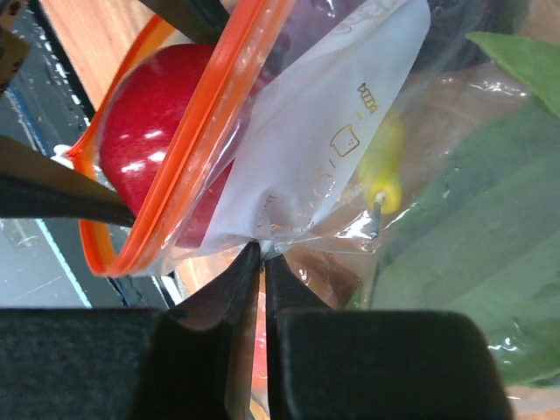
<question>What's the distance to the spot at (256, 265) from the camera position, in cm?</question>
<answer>11.9</answer>
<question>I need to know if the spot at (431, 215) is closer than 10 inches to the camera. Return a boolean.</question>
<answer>true</answer>
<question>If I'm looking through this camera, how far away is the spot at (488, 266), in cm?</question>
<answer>12.9</answer>
